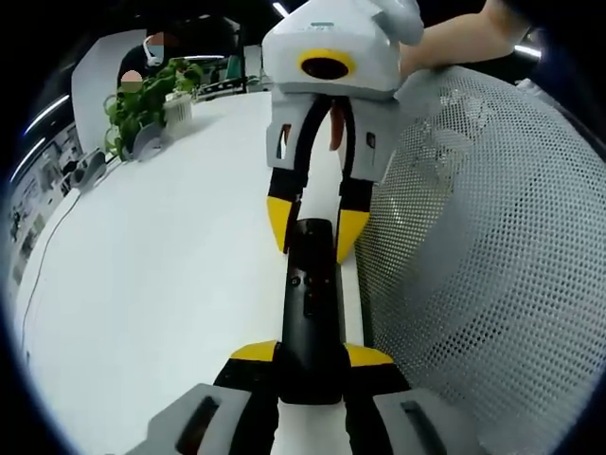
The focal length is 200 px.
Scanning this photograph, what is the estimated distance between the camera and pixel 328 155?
311 mm

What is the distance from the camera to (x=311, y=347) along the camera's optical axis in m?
0.11

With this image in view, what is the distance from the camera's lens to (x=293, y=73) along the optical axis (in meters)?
0.09

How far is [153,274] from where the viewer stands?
149 mm

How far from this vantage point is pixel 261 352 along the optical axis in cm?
8.5

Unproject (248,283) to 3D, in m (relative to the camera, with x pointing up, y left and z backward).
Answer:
(-0.032, 0.053, -0.154)

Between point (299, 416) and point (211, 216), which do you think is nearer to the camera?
point (299, 416)

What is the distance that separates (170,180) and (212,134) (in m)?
0.22

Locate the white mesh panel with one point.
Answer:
[492,256]

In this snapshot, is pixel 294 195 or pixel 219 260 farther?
pixel 219 260

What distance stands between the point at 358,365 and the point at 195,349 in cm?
11.6

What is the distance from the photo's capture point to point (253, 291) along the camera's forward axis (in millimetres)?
150

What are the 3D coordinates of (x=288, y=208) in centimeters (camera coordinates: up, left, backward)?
(2.7, 1.9, -14.8)

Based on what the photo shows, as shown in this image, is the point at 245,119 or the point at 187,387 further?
the point at 245,119

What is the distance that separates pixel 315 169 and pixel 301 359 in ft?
0.81

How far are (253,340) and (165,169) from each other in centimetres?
36.5

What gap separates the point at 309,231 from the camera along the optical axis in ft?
0.56

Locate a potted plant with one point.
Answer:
(142, 100)

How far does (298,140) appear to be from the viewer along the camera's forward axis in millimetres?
128

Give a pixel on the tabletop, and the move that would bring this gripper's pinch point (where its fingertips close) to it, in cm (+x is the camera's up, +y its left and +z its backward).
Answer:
[162, 264], offset (2.9, 14.9, -3.3)

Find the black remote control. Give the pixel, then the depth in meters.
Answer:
(308, 318), 0.122 meters
